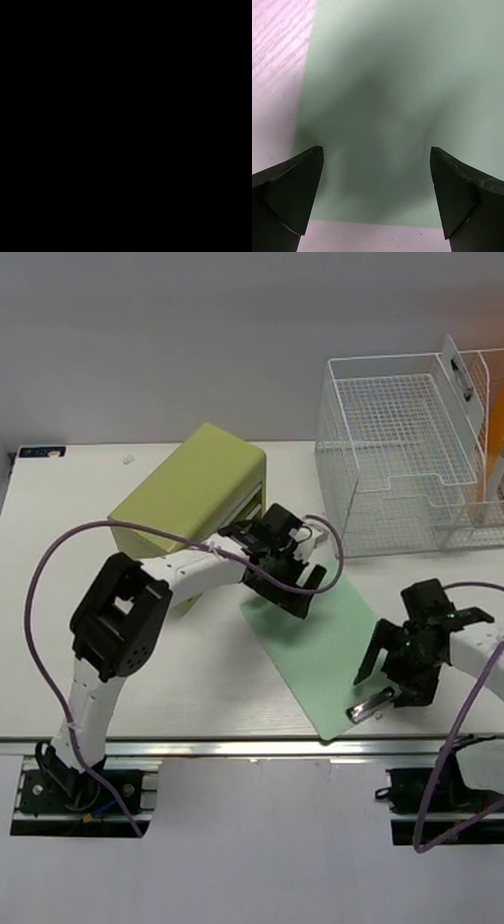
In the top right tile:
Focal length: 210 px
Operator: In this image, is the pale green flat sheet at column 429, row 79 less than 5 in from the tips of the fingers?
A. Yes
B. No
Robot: A
